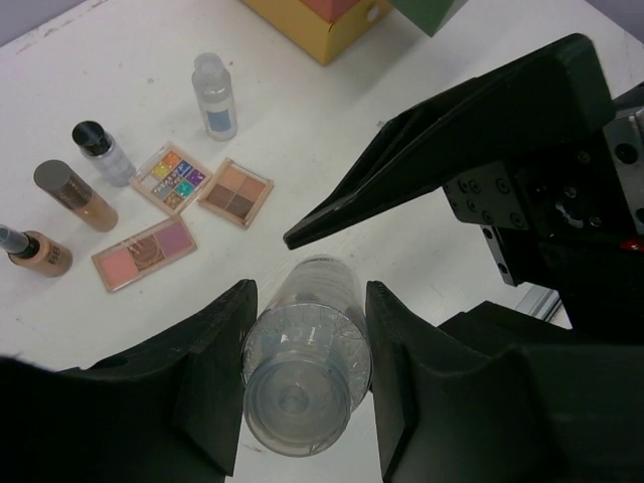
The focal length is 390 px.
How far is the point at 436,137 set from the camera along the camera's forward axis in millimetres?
122

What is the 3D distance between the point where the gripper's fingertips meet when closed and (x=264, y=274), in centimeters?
30.8

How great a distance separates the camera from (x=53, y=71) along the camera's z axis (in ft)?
1.627

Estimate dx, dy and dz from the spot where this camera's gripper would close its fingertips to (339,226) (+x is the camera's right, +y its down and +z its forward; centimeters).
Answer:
(1.2, -2.4, 0.2)

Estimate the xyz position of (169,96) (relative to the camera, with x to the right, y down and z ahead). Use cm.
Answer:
(-20.1, -19.5, 50.6)

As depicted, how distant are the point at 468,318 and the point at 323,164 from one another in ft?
1.150

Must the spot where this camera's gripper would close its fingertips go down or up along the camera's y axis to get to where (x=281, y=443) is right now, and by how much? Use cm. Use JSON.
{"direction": "down", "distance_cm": 3.4}

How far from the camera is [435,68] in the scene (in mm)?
569

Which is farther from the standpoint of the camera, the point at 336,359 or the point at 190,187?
the point at 190,187

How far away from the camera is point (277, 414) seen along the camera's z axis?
0.100m

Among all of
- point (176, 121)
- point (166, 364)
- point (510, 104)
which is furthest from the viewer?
point (176, 121)

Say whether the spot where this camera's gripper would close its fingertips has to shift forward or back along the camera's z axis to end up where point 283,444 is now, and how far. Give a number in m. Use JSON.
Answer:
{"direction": "back", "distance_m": 0.049}

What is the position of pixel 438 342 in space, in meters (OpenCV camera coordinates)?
(0.025, 0.021, 0.086)

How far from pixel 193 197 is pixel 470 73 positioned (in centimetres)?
43.2

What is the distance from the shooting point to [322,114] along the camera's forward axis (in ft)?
1.720

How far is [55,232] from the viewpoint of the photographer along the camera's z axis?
437 mm

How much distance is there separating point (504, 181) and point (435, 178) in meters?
0.037

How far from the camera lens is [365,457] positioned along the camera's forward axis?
40.5cm

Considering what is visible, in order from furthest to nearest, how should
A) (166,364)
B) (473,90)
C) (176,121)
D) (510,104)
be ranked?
(176,121), (473,90), (510,104), (166,364)

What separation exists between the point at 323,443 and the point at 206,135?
0.463 meters

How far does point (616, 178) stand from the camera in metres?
0.121

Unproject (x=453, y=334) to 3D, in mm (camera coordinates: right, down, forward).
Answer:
(57, 39, 175)

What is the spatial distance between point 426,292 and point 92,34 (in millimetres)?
550

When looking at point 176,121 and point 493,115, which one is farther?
point 176,121

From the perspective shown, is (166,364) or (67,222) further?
(67,222)

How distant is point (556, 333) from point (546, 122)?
0.310 feet

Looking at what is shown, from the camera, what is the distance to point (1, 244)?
340 mm
